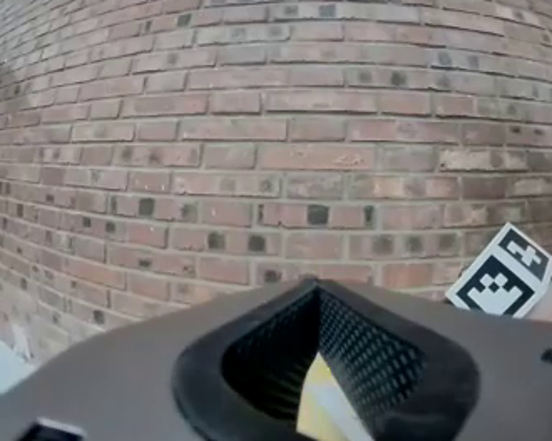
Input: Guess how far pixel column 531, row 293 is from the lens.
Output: 15.0 cm
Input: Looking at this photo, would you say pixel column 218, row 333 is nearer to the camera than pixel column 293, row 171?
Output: yep
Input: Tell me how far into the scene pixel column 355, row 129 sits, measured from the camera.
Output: 46.6 cm
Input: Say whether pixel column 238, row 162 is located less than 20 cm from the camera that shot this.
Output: nope
